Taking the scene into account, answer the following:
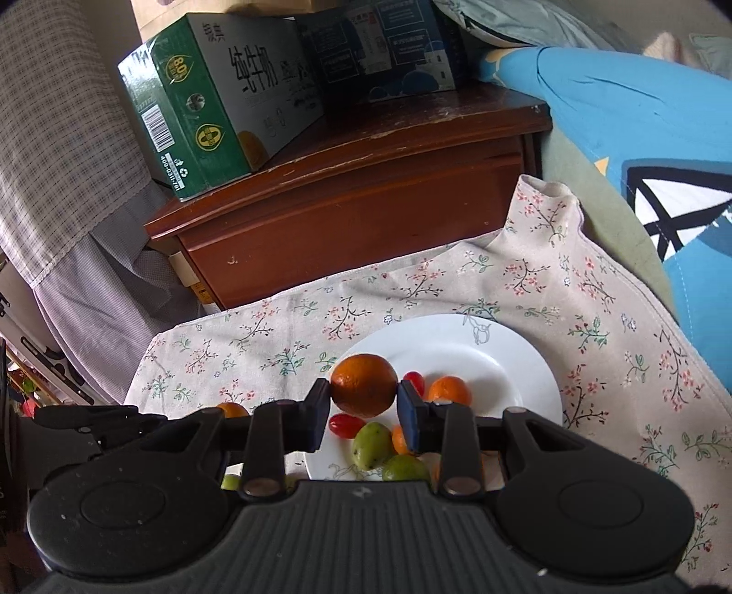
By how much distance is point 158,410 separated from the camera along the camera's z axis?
35.9 cm

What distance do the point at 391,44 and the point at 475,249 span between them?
1.116 ft

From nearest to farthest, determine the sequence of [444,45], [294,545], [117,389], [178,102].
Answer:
[294,545] < [178,102] < [444,45] < [117,389]

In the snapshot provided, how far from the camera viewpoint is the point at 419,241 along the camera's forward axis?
1.288 feet

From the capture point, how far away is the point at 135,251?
0.529m

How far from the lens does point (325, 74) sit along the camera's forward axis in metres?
0.479

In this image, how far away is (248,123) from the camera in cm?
31.4

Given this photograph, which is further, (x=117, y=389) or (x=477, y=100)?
(x=117, y=389)

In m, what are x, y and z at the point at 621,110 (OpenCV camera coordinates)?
(0.170, -0.129, 0.145)

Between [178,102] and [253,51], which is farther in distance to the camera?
[253,51]

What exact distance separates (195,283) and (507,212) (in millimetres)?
538

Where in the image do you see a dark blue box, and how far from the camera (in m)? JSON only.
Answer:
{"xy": [379, 50], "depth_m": 0.411}

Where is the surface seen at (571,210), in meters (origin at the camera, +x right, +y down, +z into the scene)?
(0.197, -0.091, 0.268)

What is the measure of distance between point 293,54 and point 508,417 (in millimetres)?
564

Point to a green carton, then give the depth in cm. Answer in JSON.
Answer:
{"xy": [197, 105], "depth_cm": 27.2}

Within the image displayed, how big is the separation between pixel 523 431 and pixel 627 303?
0.658 ft

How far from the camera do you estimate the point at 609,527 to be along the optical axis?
37 millimetres

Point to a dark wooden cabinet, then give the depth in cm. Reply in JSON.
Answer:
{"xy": [357, 182], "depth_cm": 34.2}

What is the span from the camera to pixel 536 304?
30.3cm

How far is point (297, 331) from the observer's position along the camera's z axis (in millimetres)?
382
